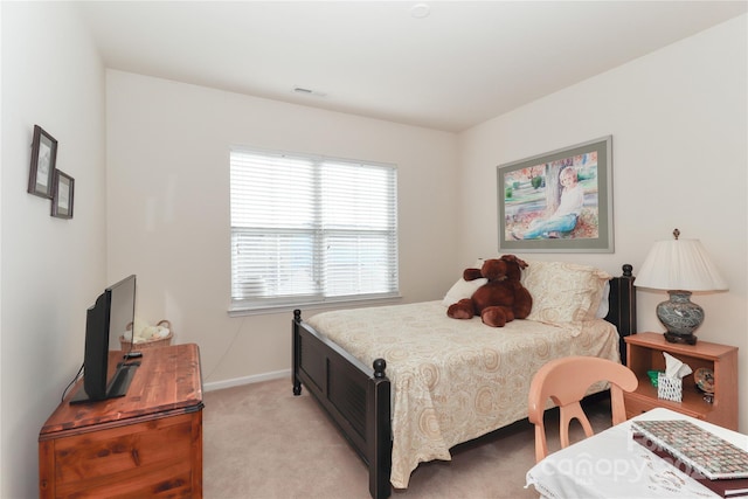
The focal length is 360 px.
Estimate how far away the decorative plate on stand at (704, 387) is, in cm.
222.7
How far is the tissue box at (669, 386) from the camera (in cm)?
220.4
